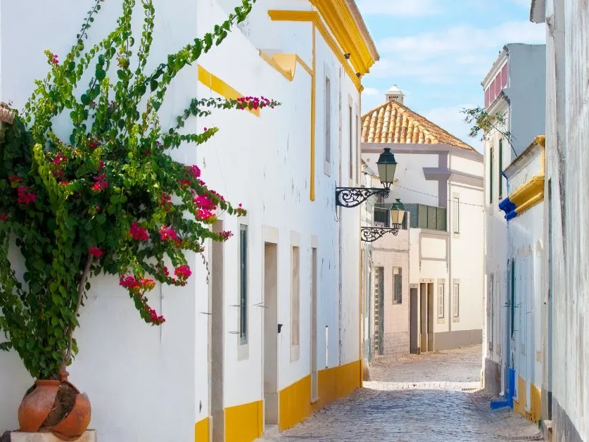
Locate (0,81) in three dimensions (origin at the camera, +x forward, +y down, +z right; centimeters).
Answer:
(1046, -122, -258)

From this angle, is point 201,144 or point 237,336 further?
point 237,336

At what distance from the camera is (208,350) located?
441 inches

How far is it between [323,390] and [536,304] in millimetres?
4553

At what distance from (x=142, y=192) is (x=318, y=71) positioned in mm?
9125

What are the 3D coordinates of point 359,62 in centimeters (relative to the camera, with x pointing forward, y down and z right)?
(2340, -314, 128)

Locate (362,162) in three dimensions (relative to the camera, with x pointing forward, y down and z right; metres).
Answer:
(30.00, -1.49, 1.71)

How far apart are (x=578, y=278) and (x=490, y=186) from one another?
55.4 ft

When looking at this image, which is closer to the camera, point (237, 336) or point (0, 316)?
point (0, 316)

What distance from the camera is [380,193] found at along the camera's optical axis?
1913 centimetres

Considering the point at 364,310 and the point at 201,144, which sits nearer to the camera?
the point at 201,144

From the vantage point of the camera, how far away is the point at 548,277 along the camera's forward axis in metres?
13.7

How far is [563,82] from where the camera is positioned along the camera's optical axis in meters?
11.6

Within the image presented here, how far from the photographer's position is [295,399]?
52.8ft

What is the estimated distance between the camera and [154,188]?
9263 millimetres

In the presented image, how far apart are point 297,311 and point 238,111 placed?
460 cm

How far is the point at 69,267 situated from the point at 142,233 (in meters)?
0.65

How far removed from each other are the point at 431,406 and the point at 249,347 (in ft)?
24.6

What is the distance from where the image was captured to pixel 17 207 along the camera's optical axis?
30.9 feet

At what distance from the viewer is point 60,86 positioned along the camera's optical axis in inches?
381

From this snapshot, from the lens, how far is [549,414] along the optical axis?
1336cm

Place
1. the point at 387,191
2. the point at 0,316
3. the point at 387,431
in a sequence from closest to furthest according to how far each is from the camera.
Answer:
the point at 0,316 < the point at 387,431 < the point at 387,191

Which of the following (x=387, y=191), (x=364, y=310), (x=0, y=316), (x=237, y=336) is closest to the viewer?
(x=0, y=316)
